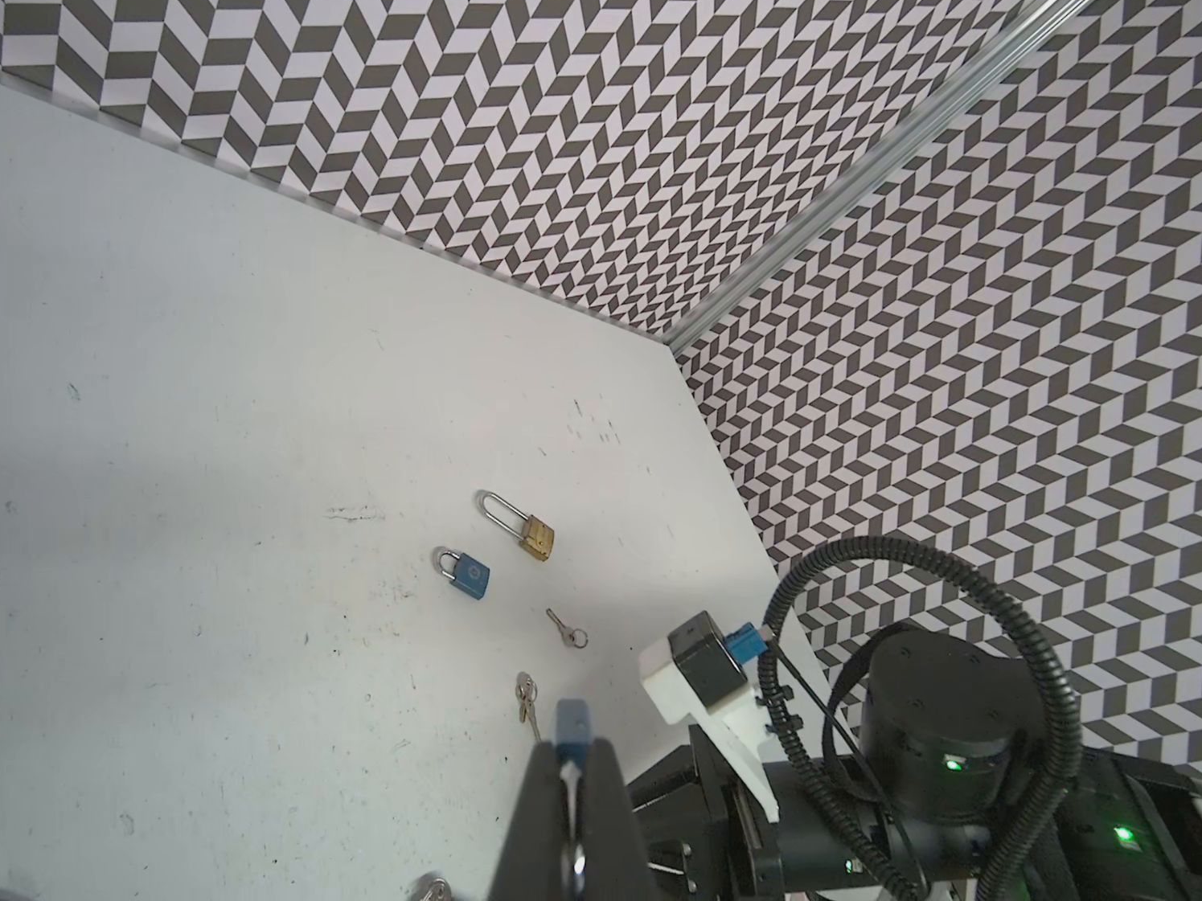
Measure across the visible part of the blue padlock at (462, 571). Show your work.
True size ≈ 4.5 cm
Edges: (432, 553), (486, 586)
Apparent size = √((486 - 432)² + (586 - 553)²) = 63 px
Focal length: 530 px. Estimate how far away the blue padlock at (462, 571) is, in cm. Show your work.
Distance = focal length · true size / apparent size = 530 · 4.5 / 63 = 37.9 cm
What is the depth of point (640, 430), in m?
0.68
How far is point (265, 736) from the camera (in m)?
0.27
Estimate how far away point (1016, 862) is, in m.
0.22
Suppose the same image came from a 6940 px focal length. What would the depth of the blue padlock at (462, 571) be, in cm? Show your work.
Distance = focal length · true size / apparent size = 6940 · 4.5 / 63 = 495.7 cm
